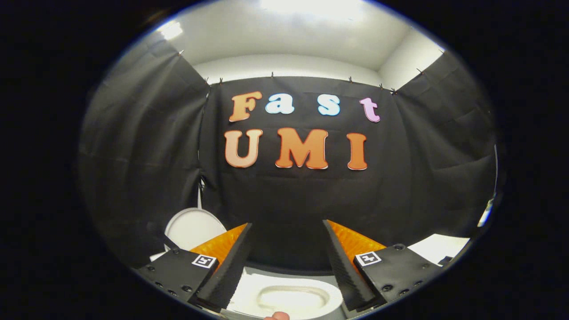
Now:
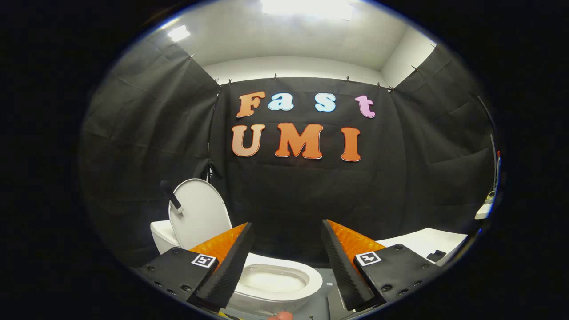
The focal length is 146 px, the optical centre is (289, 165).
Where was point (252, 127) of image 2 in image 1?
[248, 133]
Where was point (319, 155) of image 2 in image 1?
[324, 165]
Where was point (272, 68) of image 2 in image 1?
[269, 67]
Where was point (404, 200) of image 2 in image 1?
[409, 207]
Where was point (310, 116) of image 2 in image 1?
[313, 120]
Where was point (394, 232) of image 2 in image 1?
[398, 239]
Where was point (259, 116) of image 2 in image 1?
[255, 120]
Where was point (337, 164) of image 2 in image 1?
[343, 173]
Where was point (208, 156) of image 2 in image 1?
[199, 166]
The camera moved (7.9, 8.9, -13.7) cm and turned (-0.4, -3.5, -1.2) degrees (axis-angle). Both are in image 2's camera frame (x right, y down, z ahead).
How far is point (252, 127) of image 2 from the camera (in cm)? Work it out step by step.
In image 1: (248, 133)
Lens distortion: too large to triangulate
Estimated depth ≈ 132.1 cm
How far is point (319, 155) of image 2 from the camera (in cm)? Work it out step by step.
In image 1: (324, 165)
Lens distortion: small
Corrected for the turn = (324, 165) rotated by (0.4, 3.5, 1.2) degrees = (334, 165)
Disparity in x = 334 - 319 = 15 px
Pixels from centre = 334 - 289 = 45 px
Depth = (focal length * move right - pixels from centre * move ahead) / disparity = (146 * 7.9 - 45 * (-13.7)) / 15 = (1153.4 - (-616.5)) / 15 = 1769.9 / 15 = 118.0 cm
